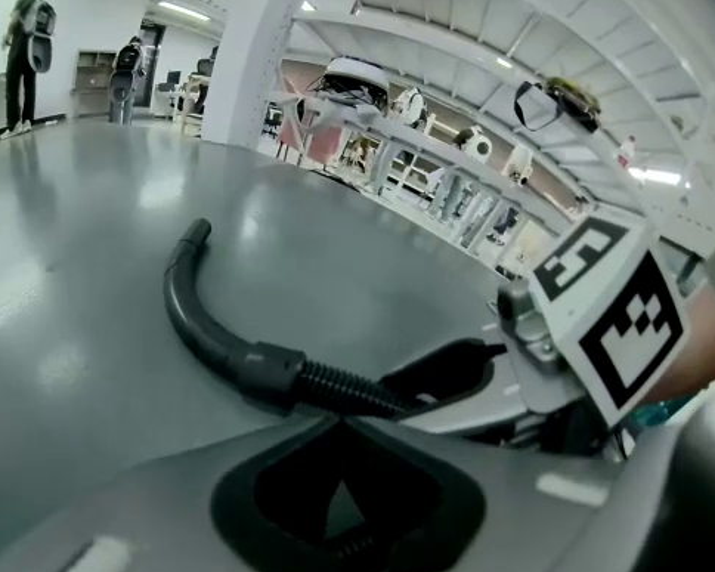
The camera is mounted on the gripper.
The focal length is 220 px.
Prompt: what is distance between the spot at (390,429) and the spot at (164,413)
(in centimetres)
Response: Estimated: 16.8 cm.

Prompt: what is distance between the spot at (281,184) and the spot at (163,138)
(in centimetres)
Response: Estimated: 83.8 cm.

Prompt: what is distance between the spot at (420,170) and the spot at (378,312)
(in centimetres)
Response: Estimated: 581.4 cm.

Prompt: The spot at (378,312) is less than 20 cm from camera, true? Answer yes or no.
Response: No.

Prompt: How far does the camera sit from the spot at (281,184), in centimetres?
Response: Depth: 64.3 cm.

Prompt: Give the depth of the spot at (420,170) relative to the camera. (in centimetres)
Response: Around 514.6 cm.

